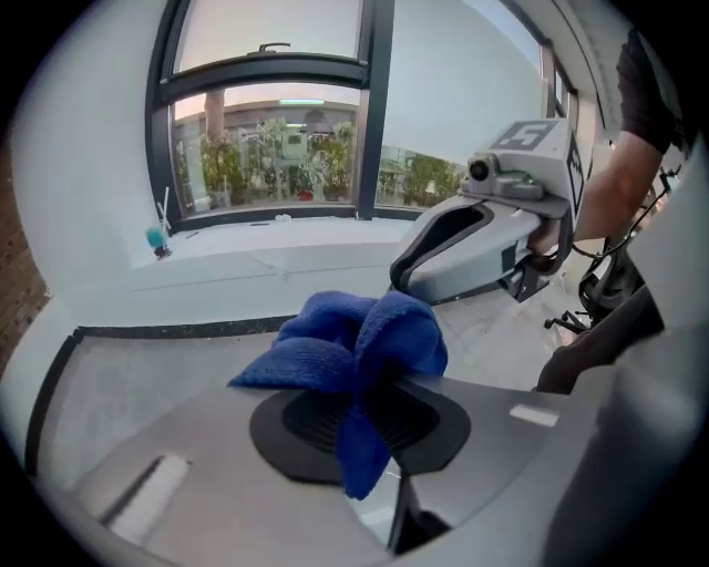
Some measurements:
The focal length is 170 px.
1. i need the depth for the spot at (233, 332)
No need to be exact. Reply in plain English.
I'd say 614 millimeters.
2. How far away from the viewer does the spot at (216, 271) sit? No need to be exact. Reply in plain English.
About 455 millimeters from the camera.
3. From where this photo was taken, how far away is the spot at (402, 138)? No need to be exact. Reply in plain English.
Somewhere near 654 millimeters.
